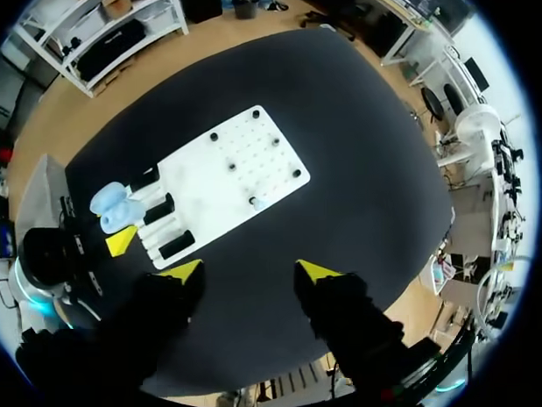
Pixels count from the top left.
What's the distance from my viewpoint to the point at (254,185)? 0.282 metres
Estimate the camera's range to the point at (390,110). 0.331 metres
Between the point at (384,239) and the point at (150,189), what's closest to the camera? The point at (150,189)
How far is the point at (384,239) to the point at (150,189)? 0.434 metres
Estimate depth: the point at (253,56). 0.309 metres
